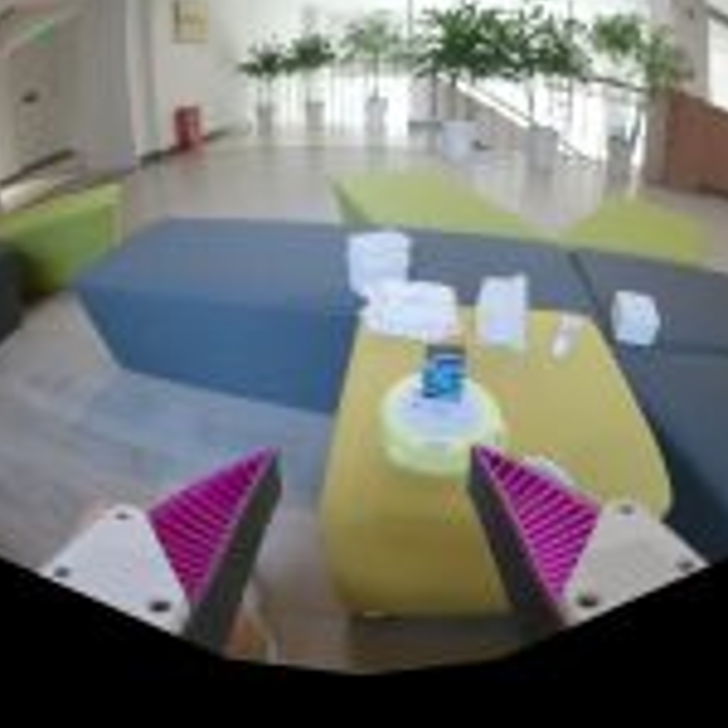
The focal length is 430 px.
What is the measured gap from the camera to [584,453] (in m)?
0.468

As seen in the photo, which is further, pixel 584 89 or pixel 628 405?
pixel 584 89

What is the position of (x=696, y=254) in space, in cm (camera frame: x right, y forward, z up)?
(115.7, 109.3, 31.6)

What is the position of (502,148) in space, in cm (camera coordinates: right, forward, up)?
(170.4, 447.3, 255.9)

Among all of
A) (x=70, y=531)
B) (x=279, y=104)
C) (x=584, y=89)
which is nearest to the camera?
(x=70, y=531)

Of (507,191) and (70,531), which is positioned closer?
(70,531)

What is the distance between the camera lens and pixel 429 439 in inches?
17.67

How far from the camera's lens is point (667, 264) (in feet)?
3.207

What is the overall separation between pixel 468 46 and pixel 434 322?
12.724ft

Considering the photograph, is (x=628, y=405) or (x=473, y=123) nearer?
(x=628, y=405)

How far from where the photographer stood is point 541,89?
147.65 inches

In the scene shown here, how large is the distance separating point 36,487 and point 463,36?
4430mm

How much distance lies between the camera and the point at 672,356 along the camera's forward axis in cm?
66.4

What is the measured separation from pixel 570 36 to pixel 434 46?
4.699ft

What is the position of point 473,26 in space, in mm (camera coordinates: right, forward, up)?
(1053, 2945, 3098)

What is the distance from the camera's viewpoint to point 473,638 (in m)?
0.635

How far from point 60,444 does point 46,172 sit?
6.439m

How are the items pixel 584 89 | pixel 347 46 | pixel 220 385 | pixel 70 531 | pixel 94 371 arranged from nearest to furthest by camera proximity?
pixel 70 531 < pixel 220 385 < pixel 94 371 < pixel 584 89 < pixel 347 46

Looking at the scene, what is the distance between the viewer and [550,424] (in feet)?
1.676

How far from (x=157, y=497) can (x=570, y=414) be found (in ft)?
2.861

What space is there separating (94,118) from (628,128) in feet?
21.503

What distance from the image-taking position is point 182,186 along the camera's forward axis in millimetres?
3255

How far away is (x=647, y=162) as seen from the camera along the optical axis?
147.59 inches
